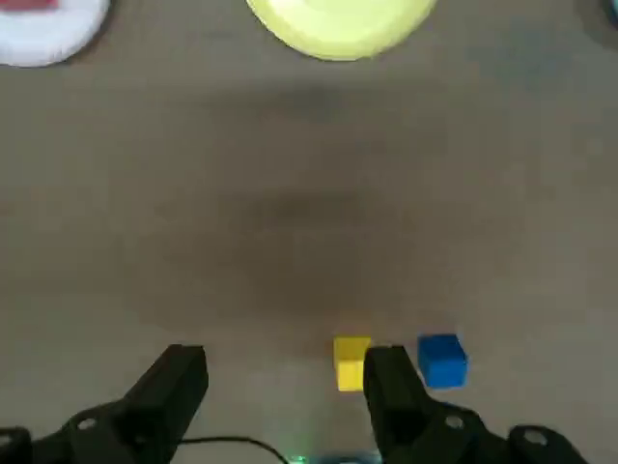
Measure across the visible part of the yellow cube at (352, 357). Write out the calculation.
True size: about 6.6 cm
Opposite edges: (352, 337), (352, 391)
Size in the image = 391 - 337 = 54 px
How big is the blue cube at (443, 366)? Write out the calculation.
True size: about 6.8 cm
Opposite edges: (443, 334), (443, 388)
Size in the image = 388 - 334 = 54 px
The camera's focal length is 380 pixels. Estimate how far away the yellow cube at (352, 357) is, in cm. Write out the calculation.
Depth = focal length * true size / size in the image = 380 * 6.6 / 54 = 46.4 cm
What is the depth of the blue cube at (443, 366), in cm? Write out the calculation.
Depth = focal length * true size / size in the image = 380 * 6.8 / 54 = 47.9 cm
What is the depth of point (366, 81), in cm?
36.0
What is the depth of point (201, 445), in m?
0.589
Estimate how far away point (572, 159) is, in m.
0.405
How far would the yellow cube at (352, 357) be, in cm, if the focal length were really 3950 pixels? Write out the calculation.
Depth = focal length * true size / size in the image = 3950 * 6.6 / 54 = 482.8 cm
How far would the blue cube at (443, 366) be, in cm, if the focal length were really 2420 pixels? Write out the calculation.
Depth = focal length * true size / size in the image = 2420 * 6.8 / 54 = 304.7 cm
